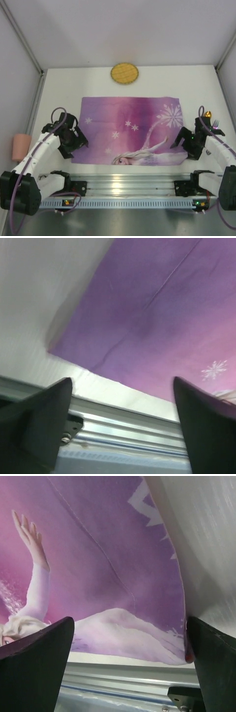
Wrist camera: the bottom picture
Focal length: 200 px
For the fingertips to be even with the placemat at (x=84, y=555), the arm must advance 2.5 centimeters.
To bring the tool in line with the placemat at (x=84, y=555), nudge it left.
